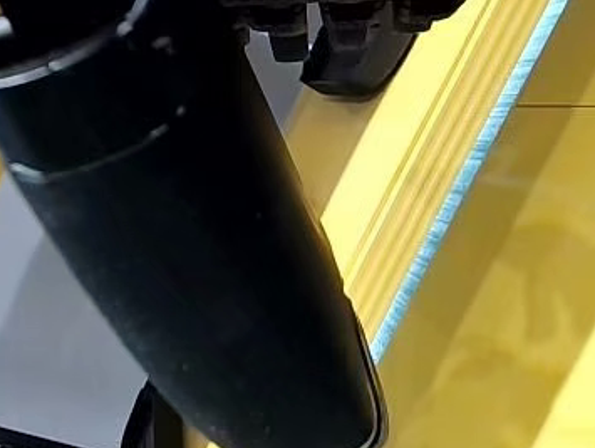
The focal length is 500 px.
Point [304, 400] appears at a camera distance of 0.076 metres.
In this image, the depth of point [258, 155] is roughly 0.059 metres.
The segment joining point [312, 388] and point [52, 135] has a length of 0.049 metres.
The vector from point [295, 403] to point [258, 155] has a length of 0.038 metres.
